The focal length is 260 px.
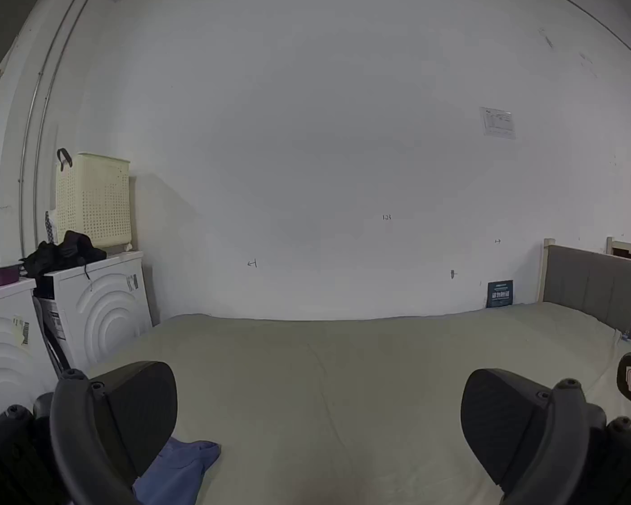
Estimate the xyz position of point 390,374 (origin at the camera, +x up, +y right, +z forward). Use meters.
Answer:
(-0.360, 0.218, 0.674)

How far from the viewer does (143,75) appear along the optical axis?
1.10 m

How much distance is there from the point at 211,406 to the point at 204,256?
2.696 feet

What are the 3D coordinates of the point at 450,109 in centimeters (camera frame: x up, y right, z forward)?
(71.5, 67.2, 102.4)

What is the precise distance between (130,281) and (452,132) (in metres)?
1.72

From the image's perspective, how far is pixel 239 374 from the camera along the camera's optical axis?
69.9cm

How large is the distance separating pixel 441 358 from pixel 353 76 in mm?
1262

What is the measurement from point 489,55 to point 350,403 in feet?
5.92

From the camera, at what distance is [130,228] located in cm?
114.4

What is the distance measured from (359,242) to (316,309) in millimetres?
379

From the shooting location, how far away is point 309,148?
1.11 meters

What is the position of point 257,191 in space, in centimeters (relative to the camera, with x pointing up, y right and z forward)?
(28.3, -27.4, 115.1)

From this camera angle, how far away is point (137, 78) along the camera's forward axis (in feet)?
3.61

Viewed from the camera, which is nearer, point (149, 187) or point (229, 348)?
point (229, 348)

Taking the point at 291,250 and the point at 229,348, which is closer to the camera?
the point at 229,348

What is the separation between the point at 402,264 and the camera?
1146 mm

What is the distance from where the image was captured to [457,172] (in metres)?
1.07

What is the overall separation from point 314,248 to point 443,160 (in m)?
0.75

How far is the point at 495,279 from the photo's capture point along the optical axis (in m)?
1.12

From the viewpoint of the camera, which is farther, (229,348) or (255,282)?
(255,282)

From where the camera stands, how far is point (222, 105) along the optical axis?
1101 millimetres
